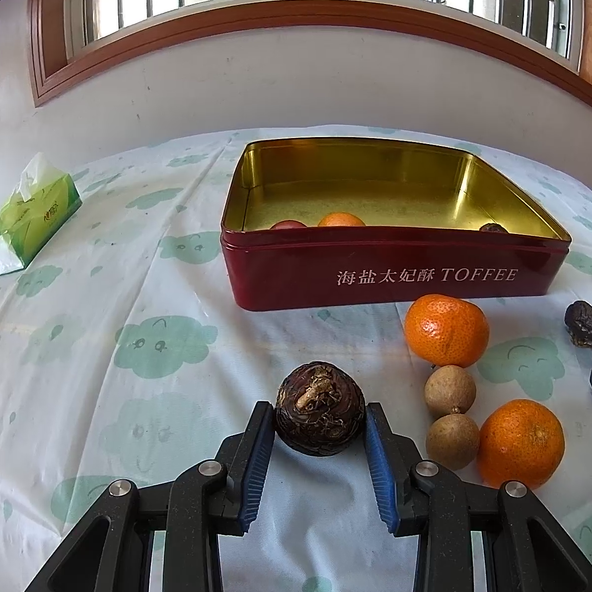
In the actual world, the dark brown wrinkled fruit at <319, 414> is how far from the red toffee tin at <390, 273>? Use cm. Roughly is fine. ~9 cm
For my lab report, what is the width of the dark brown wrinkled fruit at <319, 414>? Use cm. Roughly is fine. ~3 cm
